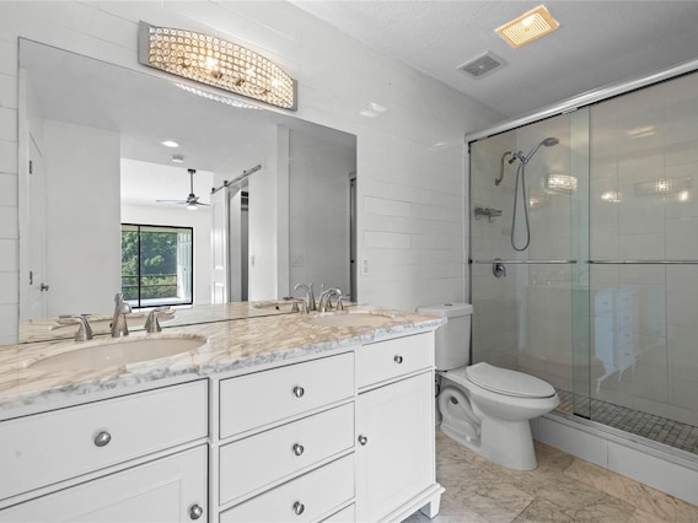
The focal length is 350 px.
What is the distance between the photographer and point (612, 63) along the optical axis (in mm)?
2202

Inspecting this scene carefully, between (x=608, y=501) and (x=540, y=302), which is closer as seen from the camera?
(x=608, y=501)

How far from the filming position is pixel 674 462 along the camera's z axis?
5.57 feet

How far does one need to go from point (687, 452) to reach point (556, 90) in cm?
236

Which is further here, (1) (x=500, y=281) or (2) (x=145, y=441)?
(1) (x=500, y=281)

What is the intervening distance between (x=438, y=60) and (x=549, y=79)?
2.76 ft

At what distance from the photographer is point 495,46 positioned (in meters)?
2.05

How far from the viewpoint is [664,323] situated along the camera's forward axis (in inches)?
85.9

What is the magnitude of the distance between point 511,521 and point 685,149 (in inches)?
90.5

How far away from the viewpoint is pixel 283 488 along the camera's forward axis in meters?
1.05

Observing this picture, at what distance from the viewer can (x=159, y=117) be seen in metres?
1.41

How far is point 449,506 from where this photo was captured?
63.8 inches

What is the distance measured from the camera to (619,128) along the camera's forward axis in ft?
7.48

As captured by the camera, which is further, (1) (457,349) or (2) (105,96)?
(1) (457,349)

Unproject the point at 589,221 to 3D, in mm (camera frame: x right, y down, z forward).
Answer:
(1560, -260, 2260)

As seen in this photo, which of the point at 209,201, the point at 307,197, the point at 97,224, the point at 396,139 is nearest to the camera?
the point at 97,224

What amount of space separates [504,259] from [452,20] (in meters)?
1.58

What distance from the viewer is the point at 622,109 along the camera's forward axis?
2208mm

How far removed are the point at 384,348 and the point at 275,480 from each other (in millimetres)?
558

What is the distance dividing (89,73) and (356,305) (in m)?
1.52

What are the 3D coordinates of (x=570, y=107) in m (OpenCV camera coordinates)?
(1.38, -0.96, 2.16)

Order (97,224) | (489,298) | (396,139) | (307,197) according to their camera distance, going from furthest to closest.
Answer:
(489,298), (396,139), (307,197), (97,224)

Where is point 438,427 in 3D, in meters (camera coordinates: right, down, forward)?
(0.60, 1.12, 2.37)
